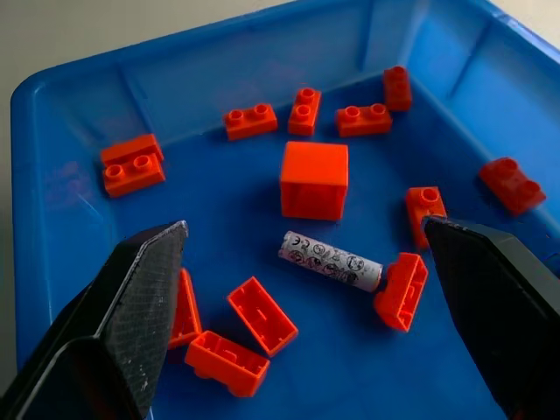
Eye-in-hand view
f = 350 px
- the spot at pixel (38, 251) range from camera: 12 cm
- camera-to-spot at pixel (166, 182) distance: 20 cm
- the spot at pixel (472, 87) observed depth: 19 cm
- camera range to the spot at pixel (426, 173): 19 cm
- the spot at pixel (492, 247) range from camera: 7 cm
- depth reading for the spot at pixel (171, 305): 9 cm
